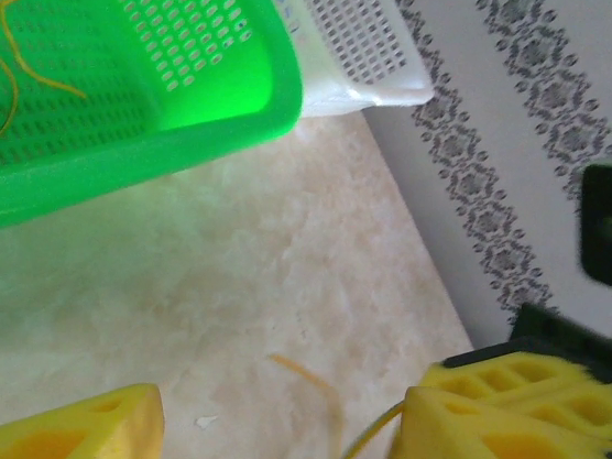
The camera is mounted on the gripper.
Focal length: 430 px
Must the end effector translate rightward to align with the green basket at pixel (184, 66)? No
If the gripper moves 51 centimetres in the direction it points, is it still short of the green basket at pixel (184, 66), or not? No
